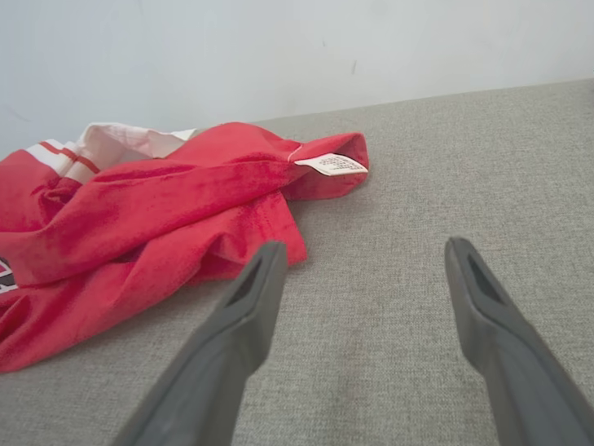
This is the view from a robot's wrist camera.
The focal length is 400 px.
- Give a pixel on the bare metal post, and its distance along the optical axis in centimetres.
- I can't tell, because I don't see any bare metal post.
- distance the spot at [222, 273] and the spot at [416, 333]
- 10.6 cm
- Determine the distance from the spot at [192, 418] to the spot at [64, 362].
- 18.9 cm
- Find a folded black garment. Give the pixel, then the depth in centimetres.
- I can't find the folded black garment in this picture.
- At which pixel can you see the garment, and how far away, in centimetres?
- [127, 201], 21.8 cm
